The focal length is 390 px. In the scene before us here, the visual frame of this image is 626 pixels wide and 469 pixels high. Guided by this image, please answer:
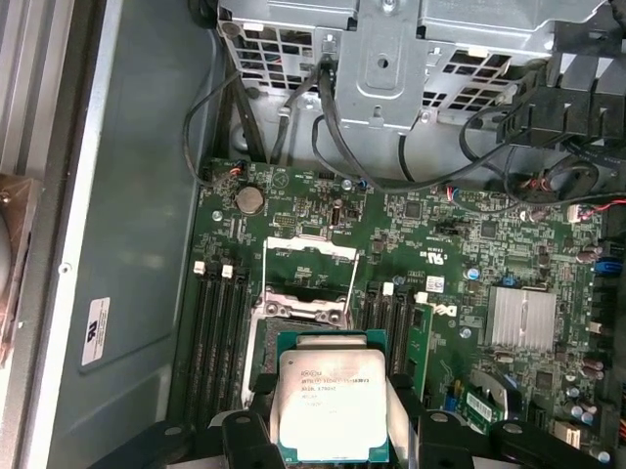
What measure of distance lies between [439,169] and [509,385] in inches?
6.43

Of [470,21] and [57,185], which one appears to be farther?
[470,21]

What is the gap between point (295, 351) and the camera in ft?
0.519

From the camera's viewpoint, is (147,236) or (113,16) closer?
(113,16)

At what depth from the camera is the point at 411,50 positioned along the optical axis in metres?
0.217

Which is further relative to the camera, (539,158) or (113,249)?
(539,158)

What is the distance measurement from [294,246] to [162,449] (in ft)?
0.669

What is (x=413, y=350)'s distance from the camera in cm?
26.9

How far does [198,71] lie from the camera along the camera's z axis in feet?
0.883

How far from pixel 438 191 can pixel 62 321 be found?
251mm

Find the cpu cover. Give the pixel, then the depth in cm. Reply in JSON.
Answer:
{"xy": [304, 309], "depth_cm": 28.2}

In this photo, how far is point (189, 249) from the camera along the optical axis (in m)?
0.290

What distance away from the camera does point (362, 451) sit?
15.4 cm

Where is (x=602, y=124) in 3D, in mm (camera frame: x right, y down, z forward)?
(167, -66, 220)

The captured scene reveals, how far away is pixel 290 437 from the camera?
15.3 centimetres

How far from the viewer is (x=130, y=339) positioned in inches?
8.59

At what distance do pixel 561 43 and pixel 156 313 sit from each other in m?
0.289

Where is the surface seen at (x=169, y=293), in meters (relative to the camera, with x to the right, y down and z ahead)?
(-0.098, 0.038, 0.268)
